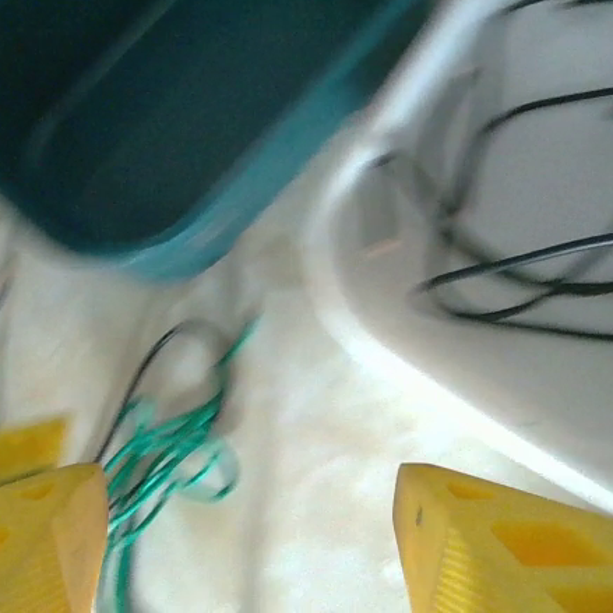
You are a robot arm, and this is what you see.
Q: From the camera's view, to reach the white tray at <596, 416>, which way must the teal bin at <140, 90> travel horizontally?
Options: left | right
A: right
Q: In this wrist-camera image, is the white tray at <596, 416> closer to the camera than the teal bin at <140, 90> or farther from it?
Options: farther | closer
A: closer
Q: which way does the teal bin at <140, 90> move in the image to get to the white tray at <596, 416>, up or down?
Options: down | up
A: down
